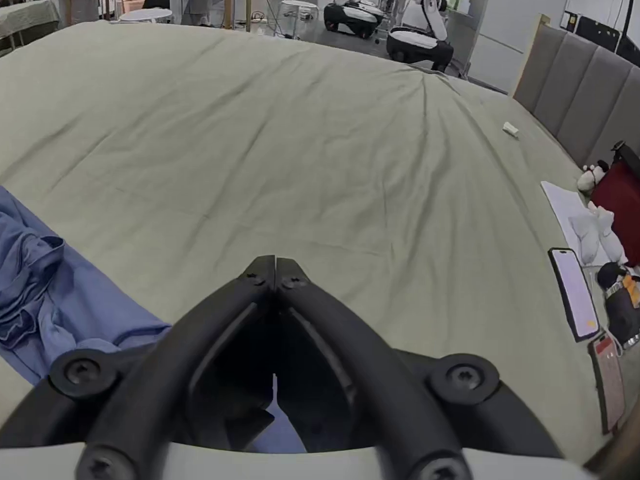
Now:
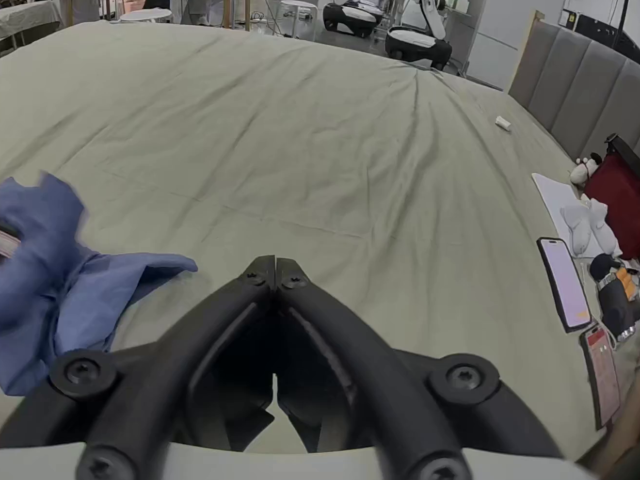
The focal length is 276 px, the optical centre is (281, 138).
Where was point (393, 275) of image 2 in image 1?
[413, 292]
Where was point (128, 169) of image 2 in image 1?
[133, 183]
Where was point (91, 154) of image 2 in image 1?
[93, 166]
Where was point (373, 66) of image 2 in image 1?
[379, 70]
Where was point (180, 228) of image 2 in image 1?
[192, 248]
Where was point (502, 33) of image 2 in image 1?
[504, 35]
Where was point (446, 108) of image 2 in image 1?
[455, 113]
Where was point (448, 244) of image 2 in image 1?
[465, 257]
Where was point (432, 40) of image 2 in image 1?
[434, 41]
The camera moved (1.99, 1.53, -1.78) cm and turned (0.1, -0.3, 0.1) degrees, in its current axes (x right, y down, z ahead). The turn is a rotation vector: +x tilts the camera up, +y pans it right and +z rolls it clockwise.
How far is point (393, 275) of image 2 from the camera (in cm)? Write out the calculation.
In image 1: (413, 292)
Lens distortion: too large to triangulate
Depth by eye ≈ 25.2 cm
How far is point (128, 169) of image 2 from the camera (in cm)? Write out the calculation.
In image 1: (133, 183)
Lens distortion: too large to triangulate
Depth by eye ≈ 33.1 cm
